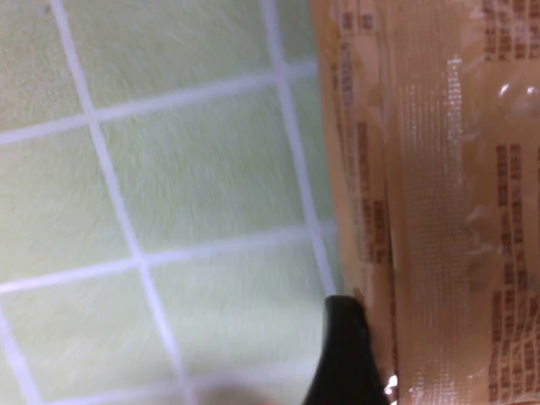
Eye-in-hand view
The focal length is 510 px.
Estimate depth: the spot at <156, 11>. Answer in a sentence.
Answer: The distance between the lens and the spot at <156, 11> is 11.7 cm.
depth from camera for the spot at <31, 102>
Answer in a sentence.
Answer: In this image, the depth of the spot at <31, 102> is roughly 12.8 cm.
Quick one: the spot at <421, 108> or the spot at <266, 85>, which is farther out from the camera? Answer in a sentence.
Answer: Between the spot at <421, 108> and the spot at <266, 85>, the one that lies farther from the camera is the spot at <266, 85>.
